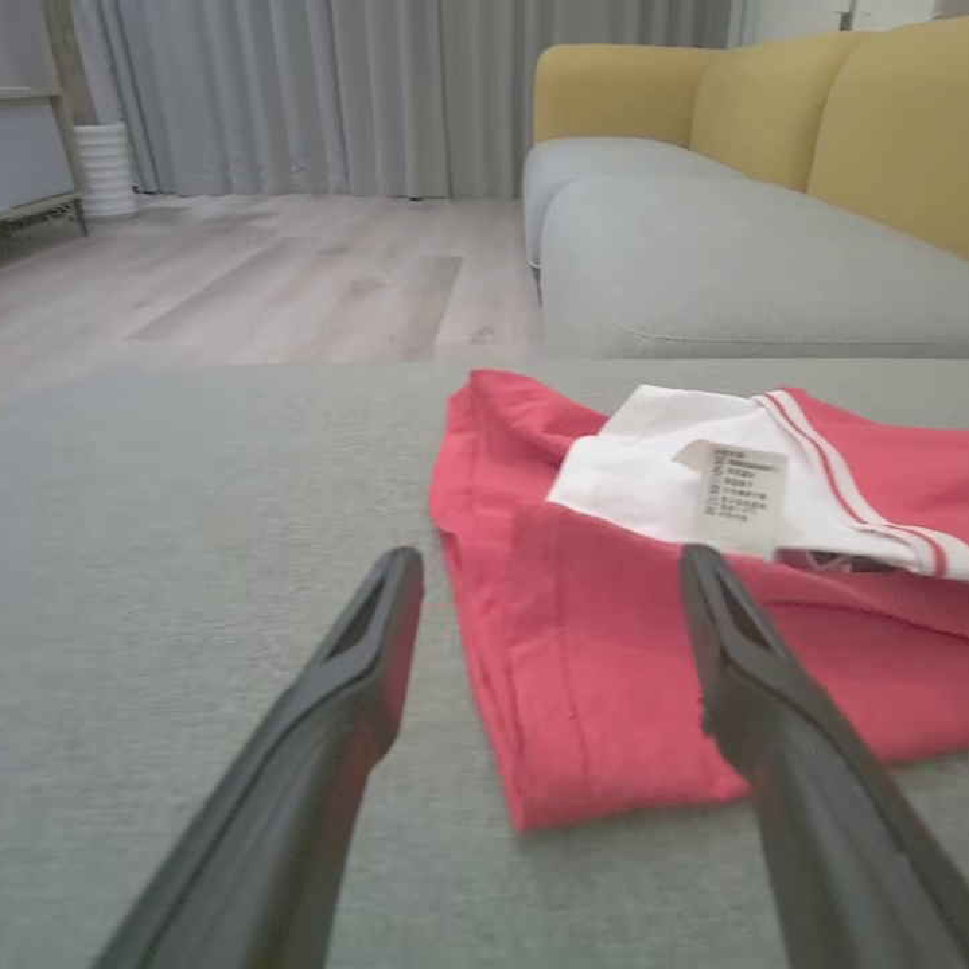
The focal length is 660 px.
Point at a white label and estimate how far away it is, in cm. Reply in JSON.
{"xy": [742, 489], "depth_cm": 19.8}
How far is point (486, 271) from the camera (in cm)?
211.4
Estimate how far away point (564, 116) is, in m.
2.475
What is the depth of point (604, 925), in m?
0.150
